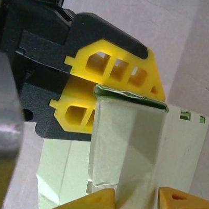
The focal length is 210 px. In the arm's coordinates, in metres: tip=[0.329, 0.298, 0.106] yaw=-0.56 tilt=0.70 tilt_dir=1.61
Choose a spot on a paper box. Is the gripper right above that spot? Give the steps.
Paper box: at (126, 147)
Spot straight below the gripper: (137, 199)
Offset right in the image ≈ -0.002 m
Offset up in the image ≈ 0.024 m
Image right, in the arm's axes = (cos(yaw), sin(yaw)) = (cos(-0.56), sin(-0.56)) = (0.847, -0.531)
Image up, in the arm's axes = (-sin(yaw), cos(yaw)) = (0.531, 0.847)
Move = offset right * image right + offset up * image up = -0.002 * (0.847, -0.531) + 0.024 * (0.531, 0.847) = (0.011, 0.021) m
New position = tip + move = (0.329, 0.298) + (0.011, 0.021) = (0.340, 0.319) m
Length of the move = sqrt(0.011^2 + 0.021^2) = 0.024 m
Lined up (within 0.02 m)? 0.024 >= 0.02, so no
